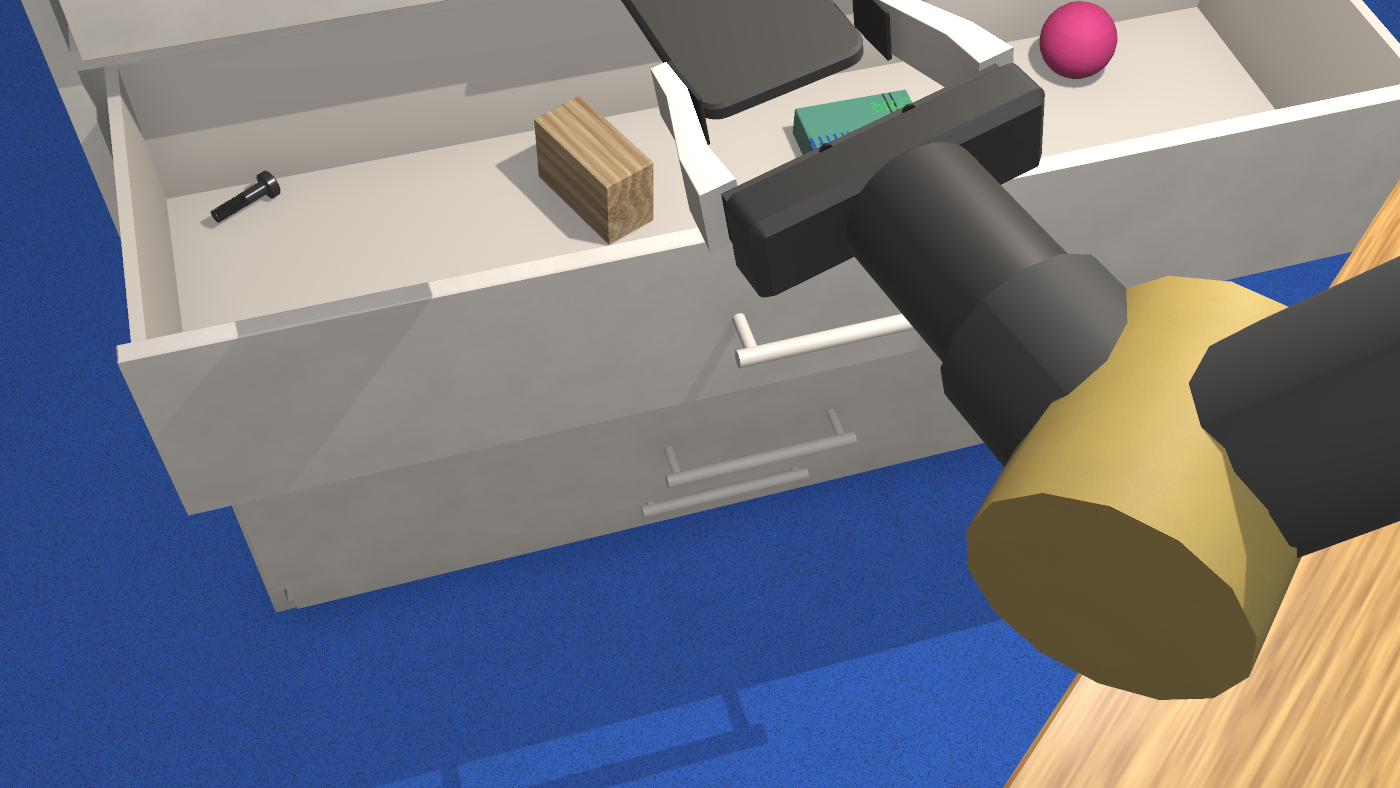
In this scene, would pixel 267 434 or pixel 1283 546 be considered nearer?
pixel 1283 546

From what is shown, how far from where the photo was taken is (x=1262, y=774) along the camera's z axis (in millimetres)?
558

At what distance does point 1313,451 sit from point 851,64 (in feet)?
0.838

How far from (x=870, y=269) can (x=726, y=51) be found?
12.4 cm

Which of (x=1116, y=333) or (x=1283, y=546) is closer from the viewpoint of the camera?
(x=1283, y=546)

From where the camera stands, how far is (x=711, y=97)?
56.7cm

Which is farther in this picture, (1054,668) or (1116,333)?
(1054,668)

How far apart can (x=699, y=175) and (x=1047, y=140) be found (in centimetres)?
63.4

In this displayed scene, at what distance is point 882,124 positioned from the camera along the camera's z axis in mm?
524

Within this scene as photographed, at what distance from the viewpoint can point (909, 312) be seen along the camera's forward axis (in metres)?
0.495

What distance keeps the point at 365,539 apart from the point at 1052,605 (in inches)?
34.09

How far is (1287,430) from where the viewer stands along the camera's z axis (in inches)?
15.38

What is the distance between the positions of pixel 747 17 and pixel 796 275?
0.127m

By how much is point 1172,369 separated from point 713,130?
2.341ft

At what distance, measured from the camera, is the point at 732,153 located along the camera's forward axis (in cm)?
108.2

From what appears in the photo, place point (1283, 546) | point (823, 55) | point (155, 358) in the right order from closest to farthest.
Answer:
point (1283, 546), point (823, 55), point (155, 358)

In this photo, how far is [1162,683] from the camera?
431mm

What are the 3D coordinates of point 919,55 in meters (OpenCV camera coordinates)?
(0.085, -0.130, 0.577)

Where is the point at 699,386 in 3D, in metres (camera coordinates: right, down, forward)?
(0.000, -0.005, 0.939)

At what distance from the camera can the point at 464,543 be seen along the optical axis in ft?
4.138

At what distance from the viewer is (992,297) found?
0.458 metres

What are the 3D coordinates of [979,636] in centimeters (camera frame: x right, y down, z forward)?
(26.7, 23.2, 143.2)

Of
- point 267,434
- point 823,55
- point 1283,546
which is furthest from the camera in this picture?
point 267,434
